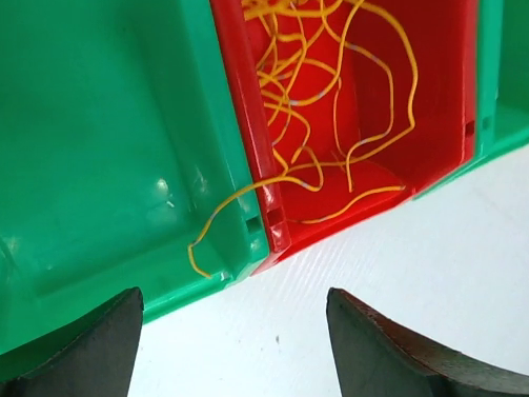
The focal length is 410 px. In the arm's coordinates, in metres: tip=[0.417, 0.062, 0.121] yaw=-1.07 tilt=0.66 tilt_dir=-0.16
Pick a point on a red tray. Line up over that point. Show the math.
Red tray: at (438, 19)
Spot straight below the gripper: (160, 220)
Offset right in the picture ≈ 0.117 m
Offset up in the picture ≈ 0.099 m
Picture right, in the arm's axes = (cos(yaw), sin(yaw)) = (cos(-1.07), sin(-1.07)) = (0.480, -0.877)
Picture up, in the arm's axes = (-sin(yaw), cos(yaw)) = (0.877, 0.480)
Move = offset right × picture right + offset up × picture up = 0.117 × (0.480, -0.877) + 0.099 × (0.877, 0.480) = (0.143, -0.055) m
New position = tip + move = (0.417, 0.062) + (0.143, -0.055) = (0.560, 0.007) m
Distance to move = √(0.143² + (-0.055)²) = 0.153 m
Lined up to begin with (within 0.02 m)? 0.153 ≥ 0.02, so no
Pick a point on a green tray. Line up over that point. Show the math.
Green tray: at (70, 145)
Spot straight below the gripper: (160, 220)
Offset right in the picture ≈ -0.041 m
Offset up in the picture ≈ 0.043 m
Picture right, in the arm's axes = (cos(yaw), sin(yaw)) = (cos(-1.07), sin(-1.07)) = (0.480, -0.877)
Picture up, in the arm's axes = (-sin(yaw), cos(yaw)) = (0.877, 0.480)
Move = offset right × picture right + offset up × picture up = -0.041 × (0.480, -0.877) + 0.043 × (0.877, 0.480) = (0.018, 0.057) m
New position = tip + move = (0.417, 0.062) + (0.018, 0.057) = (0.435, 0.119) m
Distance to move = √(0.018² + 0.057²) = 0.060 m
Lined up to begin with (within 0.02 m)? 0.060 ≥ 0.02, so no
